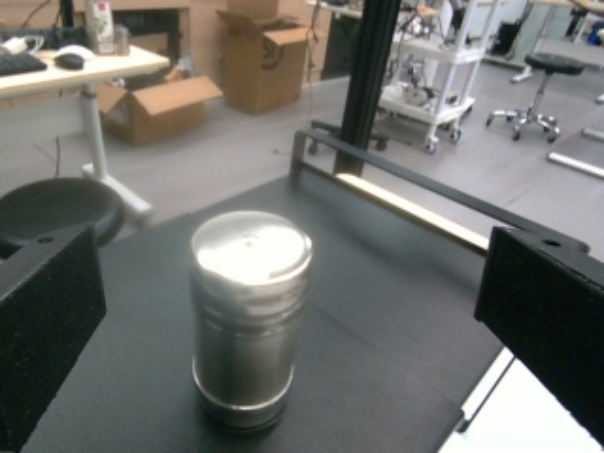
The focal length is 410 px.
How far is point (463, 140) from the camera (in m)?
2.605
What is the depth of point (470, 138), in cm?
265.3
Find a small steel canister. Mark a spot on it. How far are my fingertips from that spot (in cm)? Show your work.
Where the fingertips would meet: at (282, 254), depth ≈ 11.4 cm
Small steel canister: at (251, 248), depth ≈ 12.9 cm
Ahead = object depth - fingertip depth = 12.9 - 11.4 = 1.5 cm
Right of the fingertips ≈ -0.8 cm
Down from the fingertips ≈ -0.1 cm
Total distance = √(ahead² + right² + down²) = √(1.5² + (-0.8)² + (-0.1)²) = 1.7 cm
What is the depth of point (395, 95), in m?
2.632
